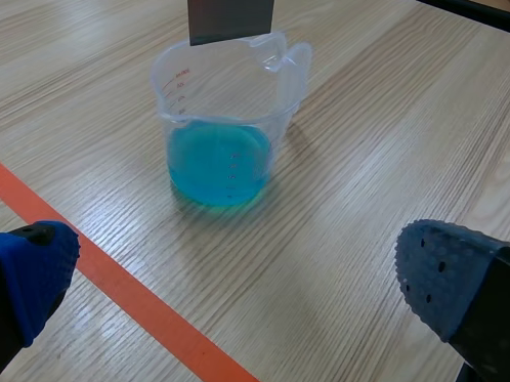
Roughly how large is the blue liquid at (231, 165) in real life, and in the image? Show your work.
Actual span ≈ 6.9 cm
Edges: (167, 159), (268, 169)
Span in the image = √((268 - 167)² + (169 - 159)²) = 101 px
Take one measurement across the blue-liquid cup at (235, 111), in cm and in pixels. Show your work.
Actual span ≈ 11.0 cm
Edges: (229, 41), (244, 201)
Span in the image = √((244 - 229)² + (201 - 41)²) = 161 px
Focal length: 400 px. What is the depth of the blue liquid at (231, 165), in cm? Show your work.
Distance from the camera = focal length · actual span / span in the image = 400 · 6.9 / 101 = 27.3 cm
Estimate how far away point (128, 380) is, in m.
0.217
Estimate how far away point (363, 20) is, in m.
0.470
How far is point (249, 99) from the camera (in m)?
0.303
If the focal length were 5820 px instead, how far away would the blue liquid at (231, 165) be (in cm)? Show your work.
Distance from the camera = focal length · actual span / span in the image = 5820 · 6.9 / 101 = 397.6 cm
